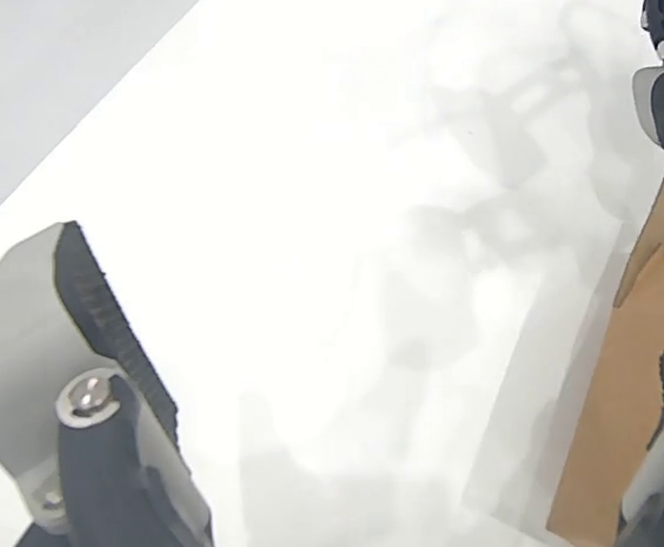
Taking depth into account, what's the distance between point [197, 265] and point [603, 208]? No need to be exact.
My estimate is 20 centimetres.
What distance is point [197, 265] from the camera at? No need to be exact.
It's about 26 centimetres away.
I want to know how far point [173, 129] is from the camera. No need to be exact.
It's about 30 centimetres away.
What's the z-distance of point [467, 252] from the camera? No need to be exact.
It's 26 centimetres away.
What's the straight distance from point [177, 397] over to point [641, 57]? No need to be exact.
About 33 centimetres.
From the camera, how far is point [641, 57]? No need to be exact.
I'd say 32 centimetres.
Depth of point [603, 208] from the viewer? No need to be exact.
The depth is 27 centimetres.
